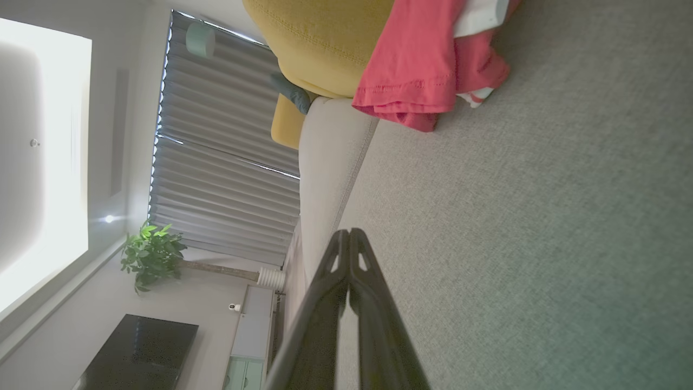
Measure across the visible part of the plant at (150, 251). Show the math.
Physical size ≈ 67.8 cm
Edges: (141, 227), (161, 278)
Apparent size = sqrt((161 - 141)^2 + (278 - 227)^2) = 55 px
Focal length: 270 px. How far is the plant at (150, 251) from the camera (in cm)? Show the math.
Distance from the camera = focal length * physical size / apparent size = 270 * 67.8 / 55 = 332.8 cm
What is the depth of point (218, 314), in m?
3.004
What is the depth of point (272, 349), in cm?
265.1
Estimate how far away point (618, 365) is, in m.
0.095
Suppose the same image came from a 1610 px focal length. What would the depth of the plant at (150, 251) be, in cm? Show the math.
Distance from the camera = focal length * physical size / apparent size = 1610 * 67.8 / 55 = 1984.7 cm
